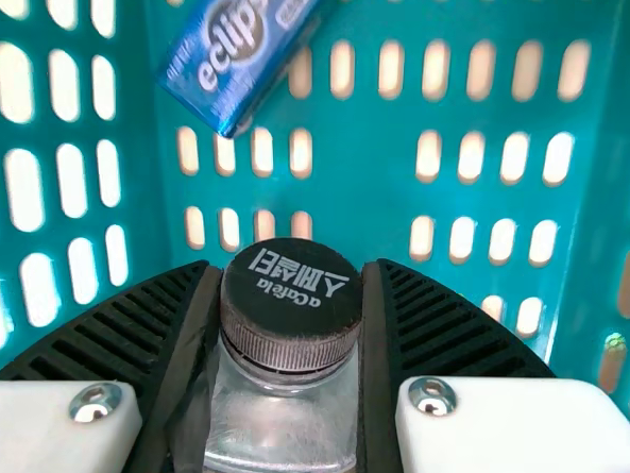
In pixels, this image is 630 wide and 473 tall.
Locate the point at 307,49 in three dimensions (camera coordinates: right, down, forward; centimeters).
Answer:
(-0.3, -7.7, 17.1)

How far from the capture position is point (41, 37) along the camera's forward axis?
131 millimetres

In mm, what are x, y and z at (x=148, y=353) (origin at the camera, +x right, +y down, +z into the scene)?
(-34, 24, 84)

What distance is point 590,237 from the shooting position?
17.2 centimetres

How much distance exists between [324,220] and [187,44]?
0.300 ft

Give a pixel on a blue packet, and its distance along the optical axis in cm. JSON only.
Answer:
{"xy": [245, 46], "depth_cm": 15.3}

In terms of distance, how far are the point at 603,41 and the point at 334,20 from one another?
10.5cm

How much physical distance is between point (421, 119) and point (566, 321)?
114mm

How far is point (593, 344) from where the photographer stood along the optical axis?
0.170m

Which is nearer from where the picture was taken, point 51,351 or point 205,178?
point 51,351

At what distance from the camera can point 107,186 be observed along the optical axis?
0.164 meters

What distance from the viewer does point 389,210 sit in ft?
0.615

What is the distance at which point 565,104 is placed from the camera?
16.5 centimetres

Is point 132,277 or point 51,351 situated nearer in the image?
point 51,351

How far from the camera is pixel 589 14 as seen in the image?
15.5 centimetres

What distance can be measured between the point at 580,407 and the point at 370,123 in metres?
0.137

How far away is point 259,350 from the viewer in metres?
0.104

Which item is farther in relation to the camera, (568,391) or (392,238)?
(392,238)

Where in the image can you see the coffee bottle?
(287, 411)
